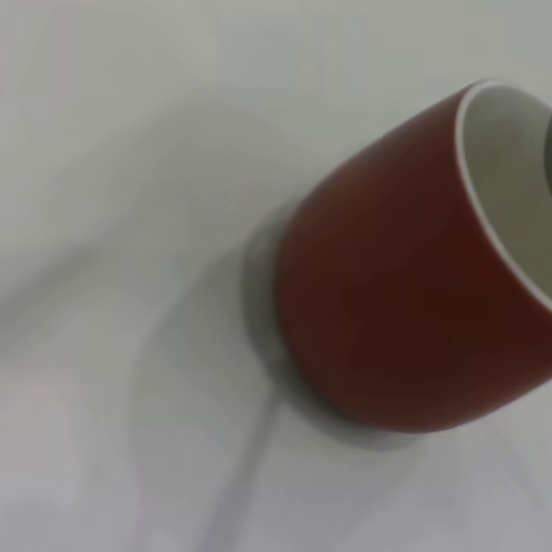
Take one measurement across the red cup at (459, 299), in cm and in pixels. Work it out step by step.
Physical size ≈ 8.7 cm
Endpoints: (371, 145), (515, 397)
Size in the image = √((515 - 371)² + (397 - 145)²) = 290 px
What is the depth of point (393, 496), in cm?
25.8
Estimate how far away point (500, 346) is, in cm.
21.3
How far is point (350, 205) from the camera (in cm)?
23.0
